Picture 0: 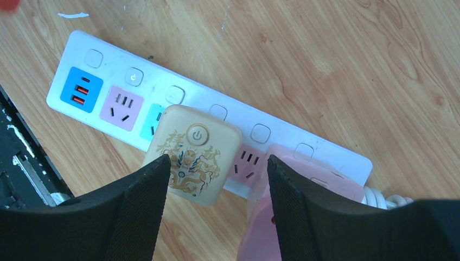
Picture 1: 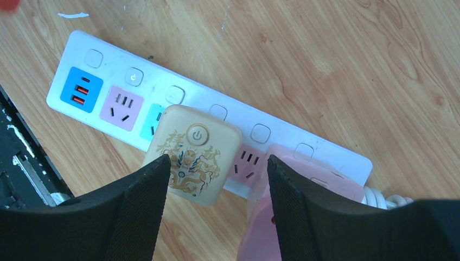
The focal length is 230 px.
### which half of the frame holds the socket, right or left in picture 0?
left

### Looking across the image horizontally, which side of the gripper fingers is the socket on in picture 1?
left

